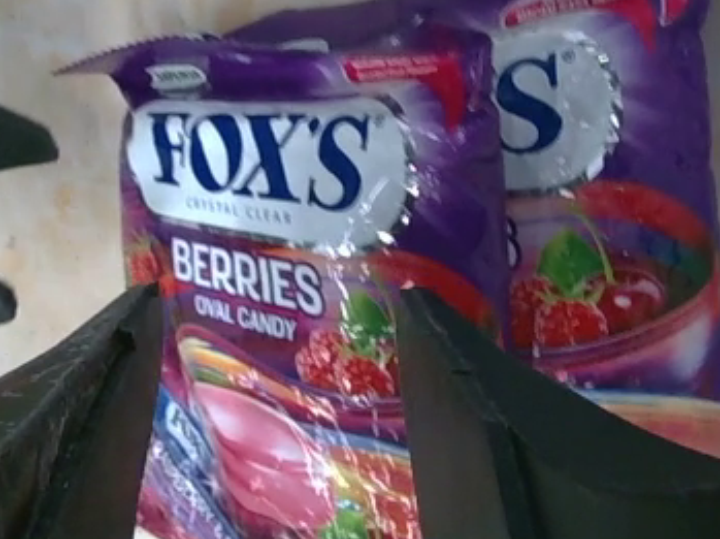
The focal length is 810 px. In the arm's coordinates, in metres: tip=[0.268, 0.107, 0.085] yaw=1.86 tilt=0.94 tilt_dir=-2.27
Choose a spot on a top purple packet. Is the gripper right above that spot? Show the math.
Top purple packet: at (283, 300)
Where the gripper would land: (344, 268)
Gap right in the picture ≈ -0.019 m
Gap up in the picture ≈ -0.011 m
Picture right, in the arm's axes = (cos(yaw), sin(yaw)) = (cos(1.86), sin(1.86)) = (-0.285, 0.958)
Picture up, in the arm's axes = (-sin(yaw), cos(yaw)) = (-0.958, -0.285)
Move = gap right × picture right + gap up × picture up = -0.019 × (-0.285, 0.958) + (-0.011) × (-0.958, -0.285) = (0.016, -0.015) m
Goal = tip + move = (0.268, 0.107) + (0.016, -0.015) = (0.284, 0.092) m
Length of the move = √(0.016² + (-0.015)²) = 0.022 m
Lined up (within 0.02 m)? 0.022 ≥ 0.02, so no
